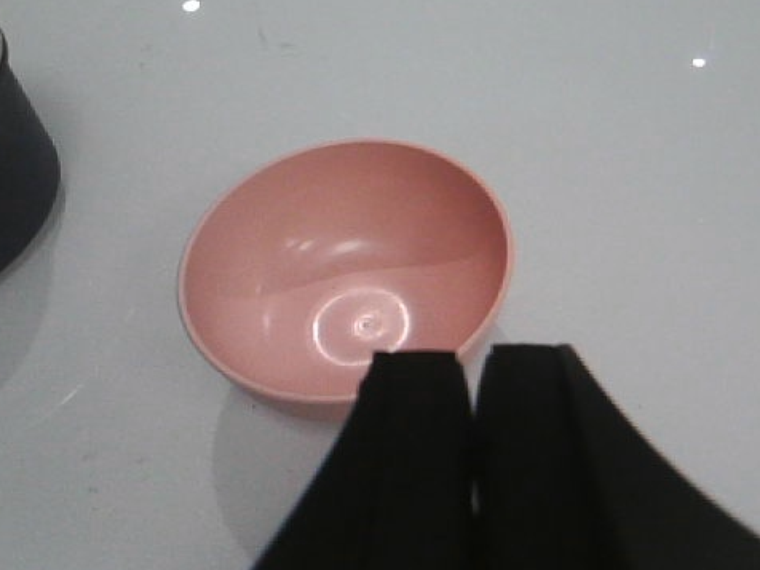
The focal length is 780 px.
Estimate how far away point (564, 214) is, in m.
0.408
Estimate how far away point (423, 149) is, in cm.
35.2
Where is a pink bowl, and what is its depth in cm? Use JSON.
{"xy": [352, 251], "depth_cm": 37.3}
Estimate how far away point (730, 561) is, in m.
0.068
